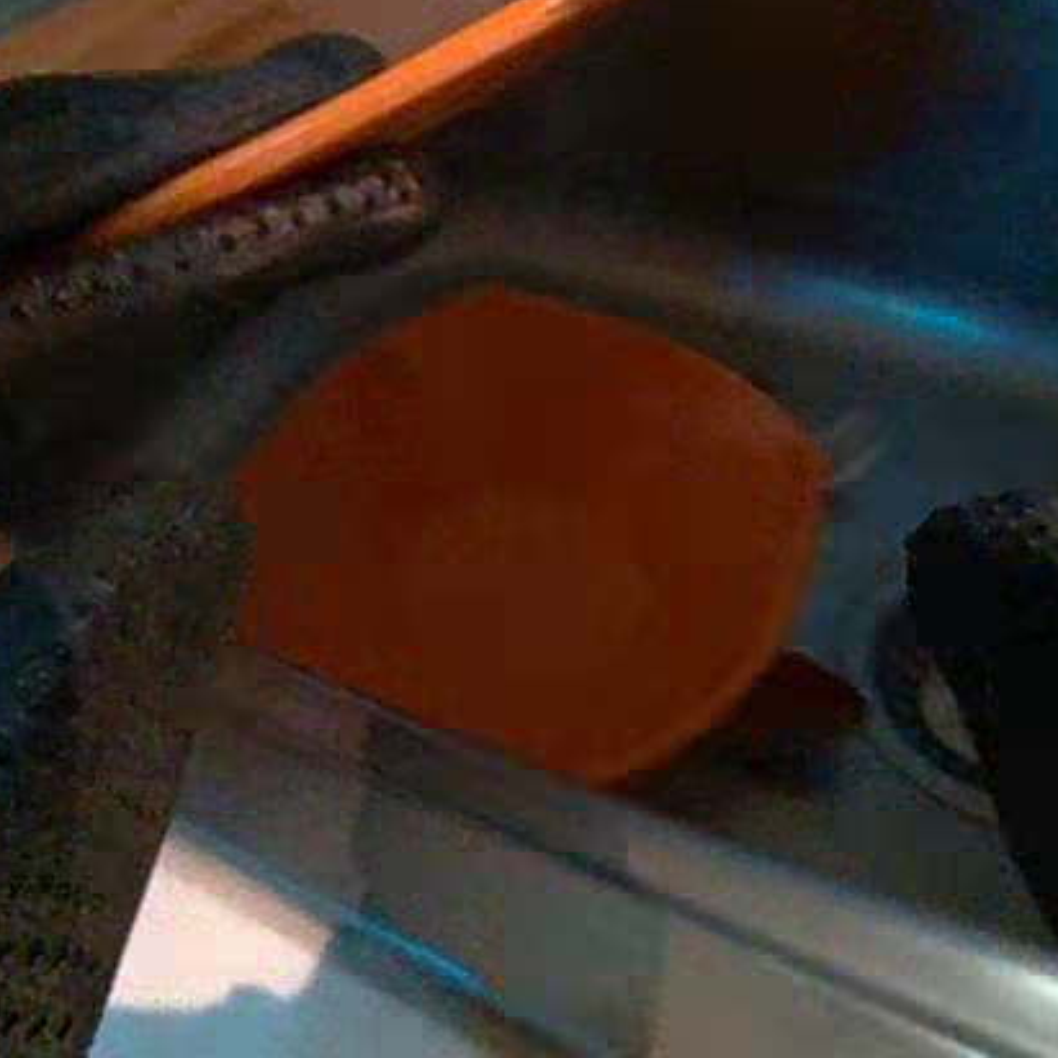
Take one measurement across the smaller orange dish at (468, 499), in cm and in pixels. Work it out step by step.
Physical size: about 19.8 cm
Endpoints: (276, 427), (792, 622)
Size in pixels = sqrt((792 - 276)^2 + (622 - 427)^2) = 552 px
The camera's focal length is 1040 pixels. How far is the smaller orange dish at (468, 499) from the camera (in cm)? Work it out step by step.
Distance = focal length * physical size / size in pixels = 1040 * 19.8 / 552 = 37.3 cm
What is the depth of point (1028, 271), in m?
0.418
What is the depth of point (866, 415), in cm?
43.2
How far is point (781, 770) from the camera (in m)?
0.347
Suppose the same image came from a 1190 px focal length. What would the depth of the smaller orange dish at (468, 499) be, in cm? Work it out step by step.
Distance = focal length * physical size / size in pixels = 1190 * 19.8 / 552 = 42.7 cm
